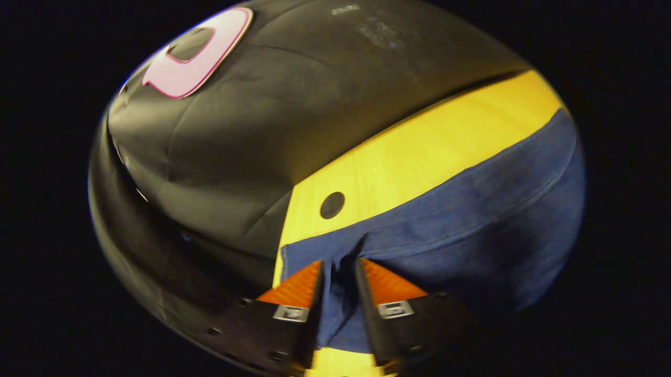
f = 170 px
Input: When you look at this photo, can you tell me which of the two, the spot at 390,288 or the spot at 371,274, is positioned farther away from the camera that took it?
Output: The spot at 371,274
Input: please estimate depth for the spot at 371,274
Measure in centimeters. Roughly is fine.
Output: 10 cm
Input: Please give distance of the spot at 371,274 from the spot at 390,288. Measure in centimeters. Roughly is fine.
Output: 2 cm
